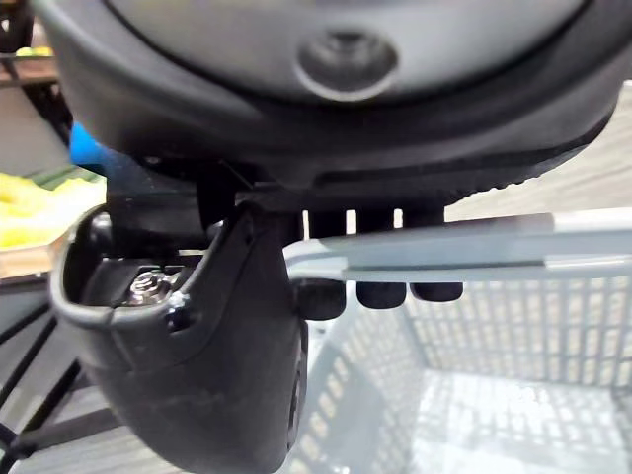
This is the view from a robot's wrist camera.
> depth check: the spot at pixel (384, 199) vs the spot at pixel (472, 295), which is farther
spot at pixel (472, 295)
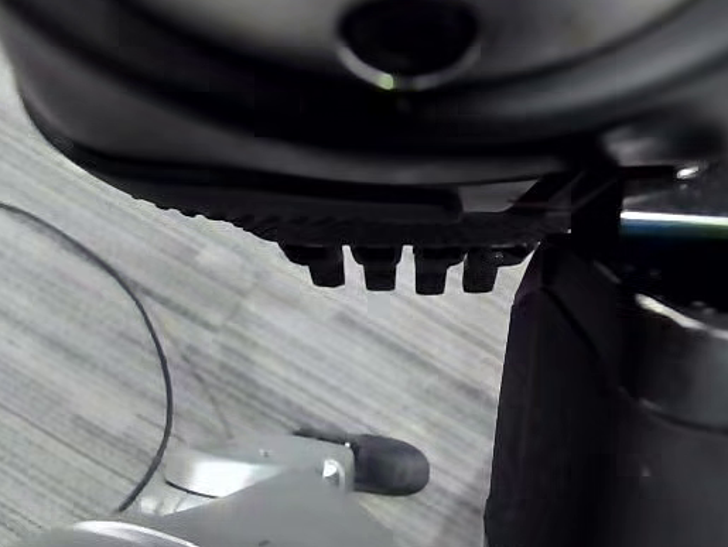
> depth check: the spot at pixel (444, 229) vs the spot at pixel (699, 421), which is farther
spot at pixel (444, 229)
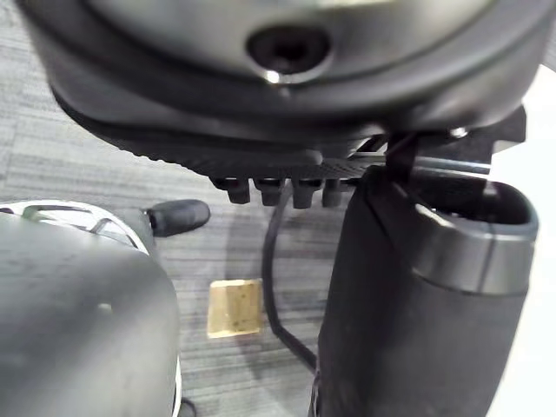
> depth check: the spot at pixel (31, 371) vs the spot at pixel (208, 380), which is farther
spot at pixel (208, 380)
